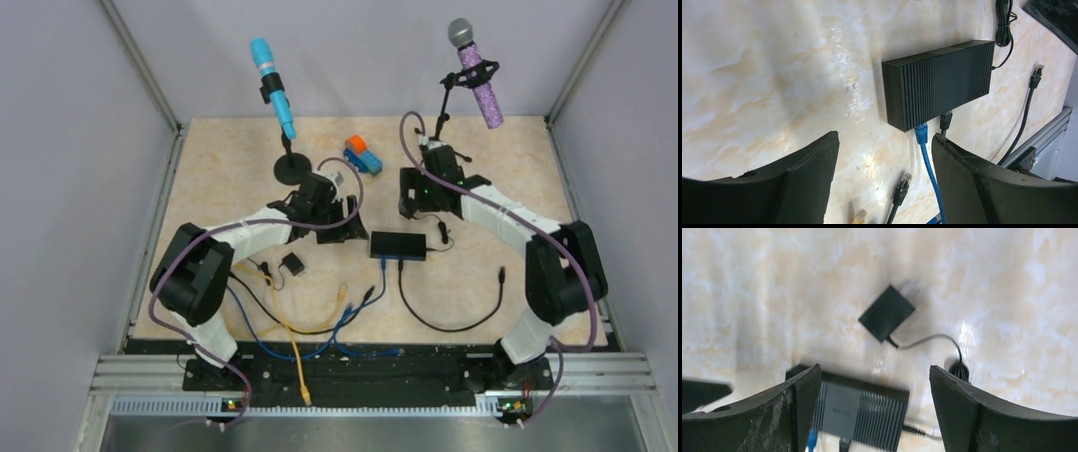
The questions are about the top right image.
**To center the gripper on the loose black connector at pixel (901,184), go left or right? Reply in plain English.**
Right, as far as I can tell.

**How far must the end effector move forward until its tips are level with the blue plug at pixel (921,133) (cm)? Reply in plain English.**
4.6 centimeters or so.

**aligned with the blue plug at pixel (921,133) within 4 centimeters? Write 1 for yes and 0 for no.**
0

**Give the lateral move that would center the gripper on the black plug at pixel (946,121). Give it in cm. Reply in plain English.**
7.7 centimeters right, approximately.

